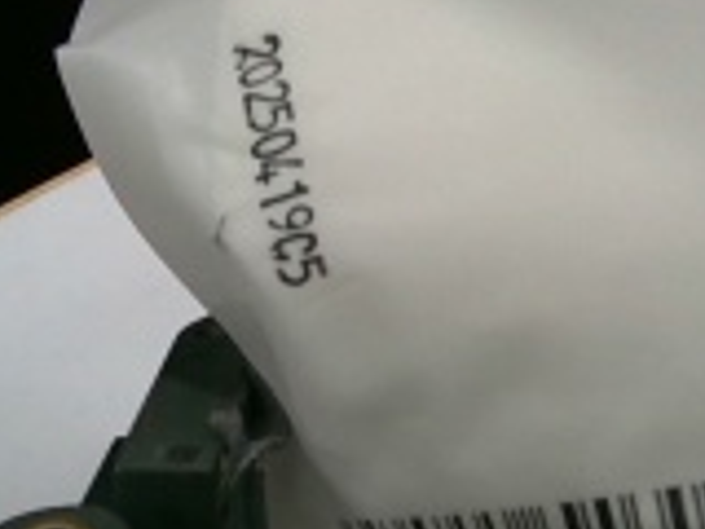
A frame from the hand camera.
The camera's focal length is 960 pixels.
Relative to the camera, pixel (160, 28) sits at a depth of 3.1in.
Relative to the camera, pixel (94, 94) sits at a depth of 3.2in.
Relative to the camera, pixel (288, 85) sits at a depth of 3.0in.
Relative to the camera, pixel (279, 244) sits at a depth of 2.9in.
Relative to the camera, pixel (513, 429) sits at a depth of 3.4in.
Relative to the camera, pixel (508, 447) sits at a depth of 3.5in.
